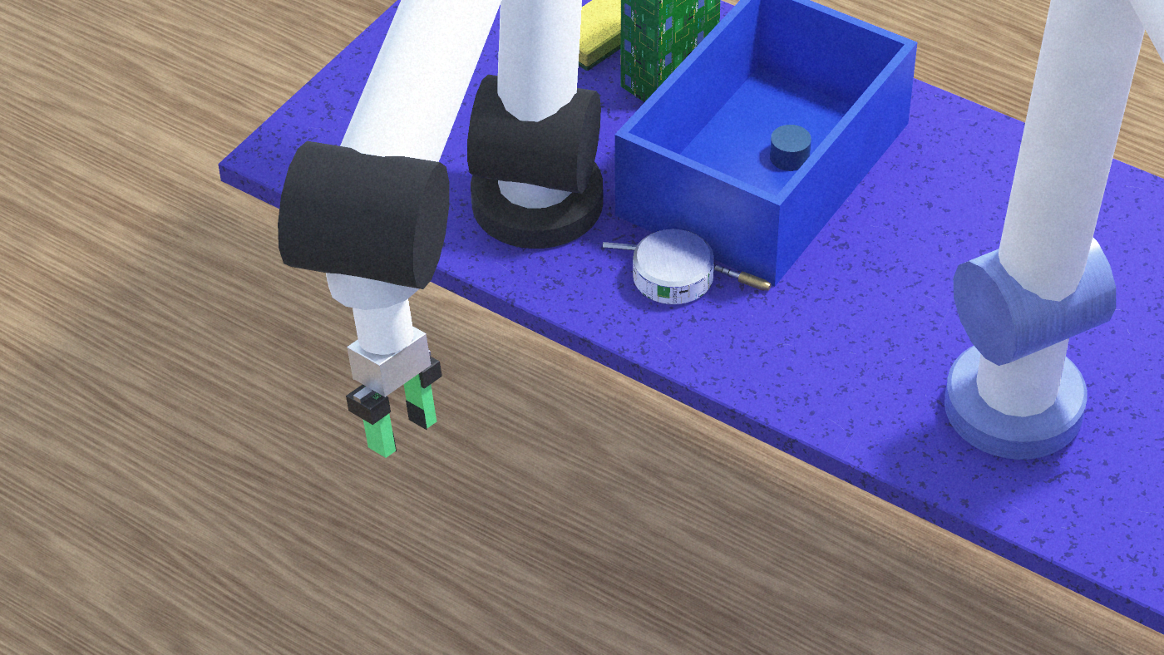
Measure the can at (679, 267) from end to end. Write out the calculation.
Actual size ≈ 8.3 cm
Opposite edges: (633, 267), (712, 267)
Size in pixels = 712 - 633 = 79 px
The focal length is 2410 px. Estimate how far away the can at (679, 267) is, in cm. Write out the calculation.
Depth = focal length · actual size / size in pixels = 2410 · 8.3 / 79 = 253.2 cm
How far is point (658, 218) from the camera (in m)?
2.587
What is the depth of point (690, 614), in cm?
311.9
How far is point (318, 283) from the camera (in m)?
3.531
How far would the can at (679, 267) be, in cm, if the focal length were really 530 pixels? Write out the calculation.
Depth = focal length · actual size / size in pixels = 530 · 8.3 / 79 = 55.7 cm
